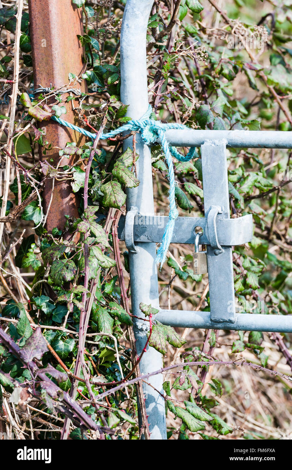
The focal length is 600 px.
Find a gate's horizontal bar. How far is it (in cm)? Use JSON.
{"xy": [187, 228], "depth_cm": 118.1}
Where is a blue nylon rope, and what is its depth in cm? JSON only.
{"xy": [169, 150], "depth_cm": 119.1}
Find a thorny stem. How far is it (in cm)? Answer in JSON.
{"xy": [131, 331], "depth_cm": 128.6}
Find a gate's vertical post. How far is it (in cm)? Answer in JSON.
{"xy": [223, 258], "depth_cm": 116.4}
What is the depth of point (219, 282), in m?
1.175
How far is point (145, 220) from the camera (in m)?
1.206
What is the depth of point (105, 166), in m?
1.322
